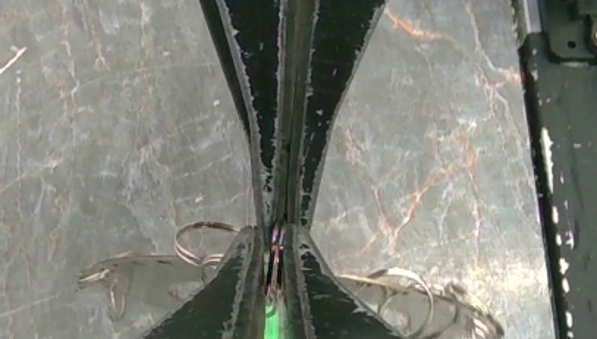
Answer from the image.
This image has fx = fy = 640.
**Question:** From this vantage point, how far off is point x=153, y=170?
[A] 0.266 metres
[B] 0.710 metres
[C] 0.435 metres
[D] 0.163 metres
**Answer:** C

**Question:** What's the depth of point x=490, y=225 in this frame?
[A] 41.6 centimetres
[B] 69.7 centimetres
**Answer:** A

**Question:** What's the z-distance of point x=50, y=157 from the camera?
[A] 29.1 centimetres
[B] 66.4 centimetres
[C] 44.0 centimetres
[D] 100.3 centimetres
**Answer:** C

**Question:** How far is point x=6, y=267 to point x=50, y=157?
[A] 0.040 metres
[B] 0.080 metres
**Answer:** B

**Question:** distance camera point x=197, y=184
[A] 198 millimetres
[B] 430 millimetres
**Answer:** B

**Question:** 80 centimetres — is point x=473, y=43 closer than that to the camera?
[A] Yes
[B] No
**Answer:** A

